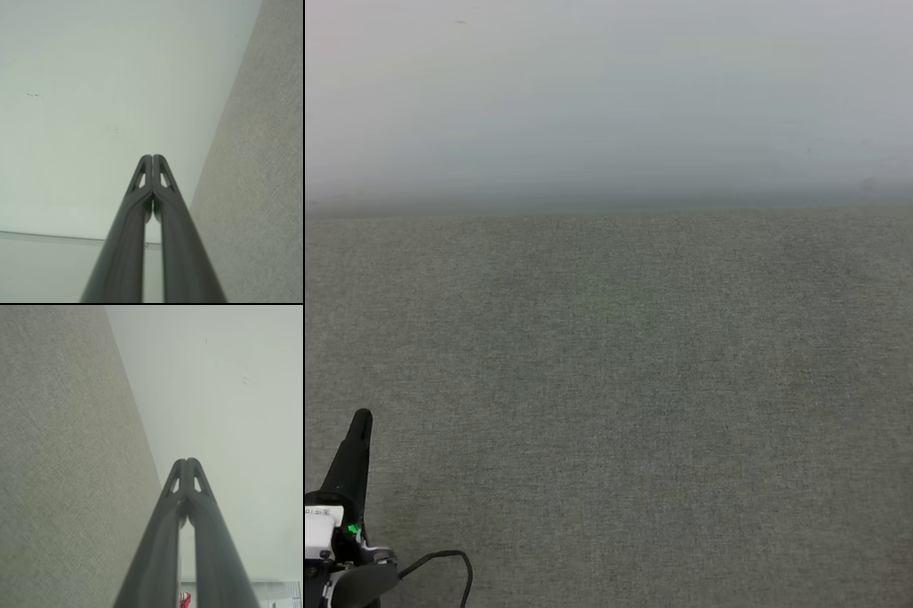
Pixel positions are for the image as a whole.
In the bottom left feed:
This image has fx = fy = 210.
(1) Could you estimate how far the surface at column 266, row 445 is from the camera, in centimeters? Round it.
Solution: roughly 62 cm
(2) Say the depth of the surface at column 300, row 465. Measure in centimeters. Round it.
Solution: roughly 64 cm
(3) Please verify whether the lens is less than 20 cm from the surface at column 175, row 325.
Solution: no
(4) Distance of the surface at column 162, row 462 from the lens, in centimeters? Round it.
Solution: roughly 74 cm
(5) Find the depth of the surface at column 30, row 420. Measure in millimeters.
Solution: roughly 185 mm
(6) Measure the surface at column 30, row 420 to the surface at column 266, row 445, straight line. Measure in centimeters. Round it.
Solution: roughly 64 cm
